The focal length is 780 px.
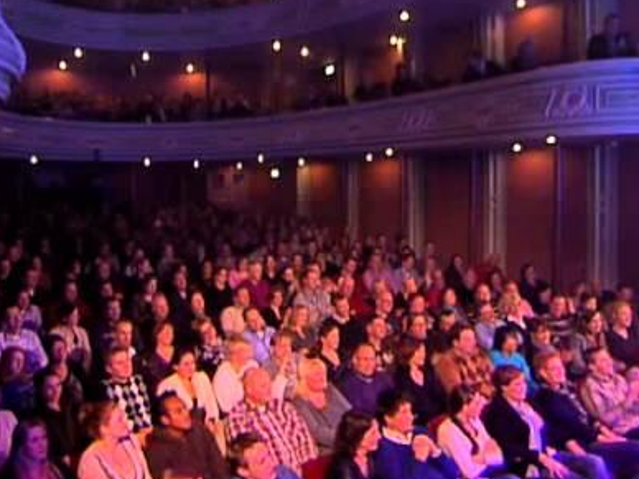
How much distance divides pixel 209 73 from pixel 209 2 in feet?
8.39

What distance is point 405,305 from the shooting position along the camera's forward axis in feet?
25.8

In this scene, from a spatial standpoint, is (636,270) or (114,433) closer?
(114,433)

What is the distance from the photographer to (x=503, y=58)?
14093 mm

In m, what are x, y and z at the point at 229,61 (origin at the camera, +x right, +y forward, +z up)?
(-2.31, 19.78, 4.58)

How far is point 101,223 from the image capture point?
15.5 meters

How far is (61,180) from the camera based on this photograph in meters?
19.7

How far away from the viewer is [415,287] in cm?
886

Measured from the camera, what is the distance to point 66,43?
17.1 m

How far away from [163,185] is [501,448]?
53.1 feet

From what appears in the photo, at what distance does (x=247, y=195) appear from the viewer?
781 inches

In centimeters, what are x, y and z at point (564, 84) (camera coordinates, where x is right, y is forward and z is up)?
(325, 1053, 207)

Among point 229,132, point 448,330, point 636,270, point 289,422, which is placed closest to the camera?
point 289,422

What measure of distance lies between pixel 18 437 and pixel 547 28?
11.5 m

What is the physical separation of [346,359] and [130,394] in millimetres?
1685

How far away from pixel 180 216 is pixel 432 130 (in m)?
6.23

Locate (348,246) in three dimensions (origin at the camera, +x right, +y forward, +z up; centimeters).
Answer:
(48, 1321, -11)

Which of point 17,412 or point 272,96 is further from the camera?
point 272,96

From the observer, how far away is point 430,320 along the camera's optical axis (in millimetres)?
7233

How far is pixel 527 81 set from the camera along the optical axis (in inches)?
432

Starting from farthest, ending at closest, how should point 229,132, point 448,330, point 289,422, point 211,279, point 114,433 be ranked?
point 229,132 → point 211,279 → point 448,330 → point 289,422 → point 114,433

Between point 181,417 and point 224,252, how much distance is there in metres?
5.80

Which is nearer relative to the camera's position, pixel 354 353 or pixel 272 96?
pixel 354 353
